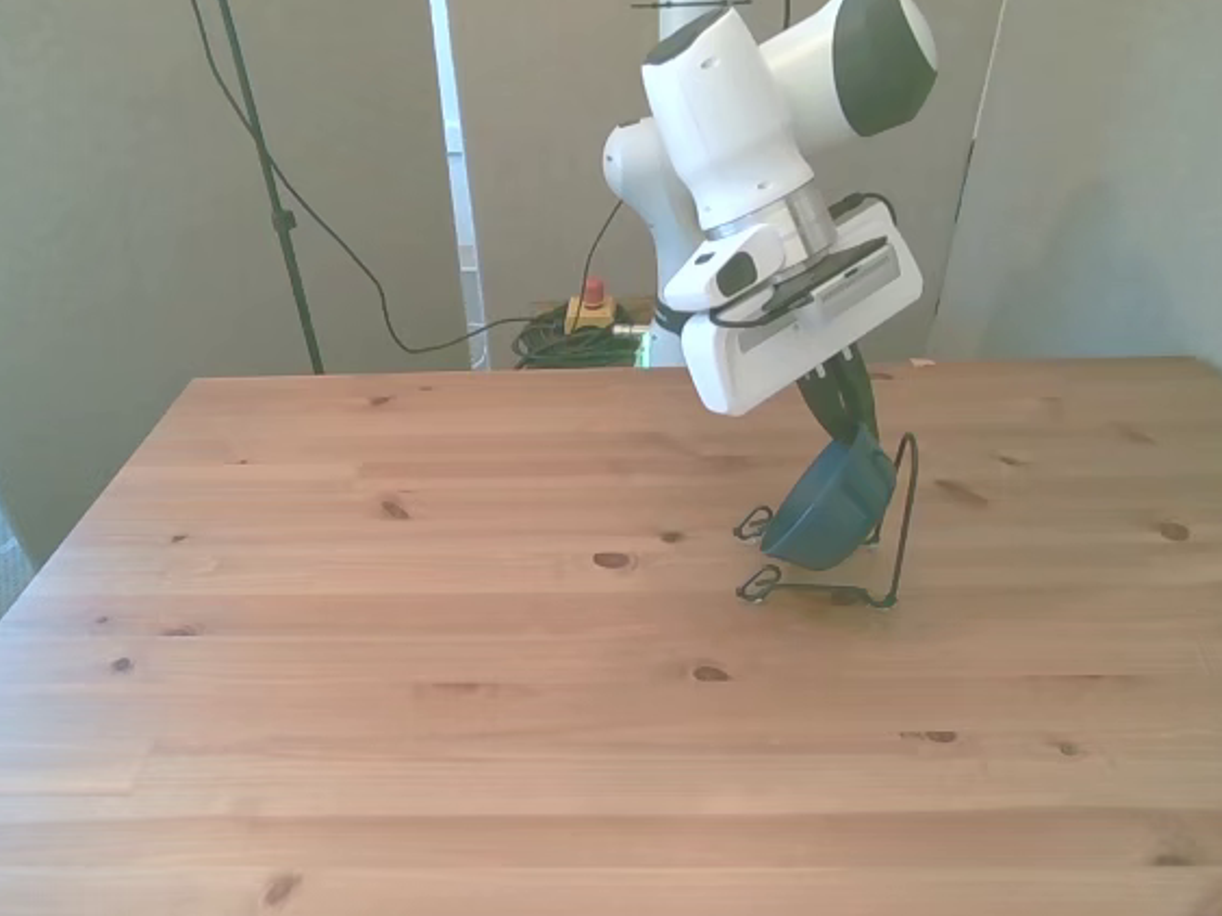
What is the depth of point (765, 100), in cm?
56.3
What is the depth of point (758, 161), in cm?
56.9
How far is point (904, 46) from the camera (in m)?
0.569
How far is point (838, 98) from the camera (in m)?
0.595
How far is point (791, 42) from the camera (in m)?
0.609
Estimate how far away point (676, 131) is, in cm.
57.6
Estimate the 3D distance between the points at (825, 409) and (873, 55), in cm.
24.7
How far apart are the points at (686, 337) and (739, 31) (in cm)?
20.5
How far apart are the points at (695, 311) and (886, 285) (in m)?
0.161
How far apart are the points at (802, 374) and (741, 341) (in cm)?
6.3
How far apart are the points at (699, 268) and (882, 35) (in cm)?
19.1
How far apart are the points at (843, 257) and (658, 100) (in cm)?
17.7
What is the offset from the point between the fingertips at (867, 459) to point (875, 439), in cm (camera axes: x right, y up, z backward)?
0.2, 1.5, 1.2
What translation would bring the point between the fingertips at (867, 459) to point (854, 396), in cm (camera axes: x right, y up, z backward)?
-1.8, 4.9, 2.3
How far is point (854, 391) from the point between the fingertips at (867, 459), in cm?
6.0
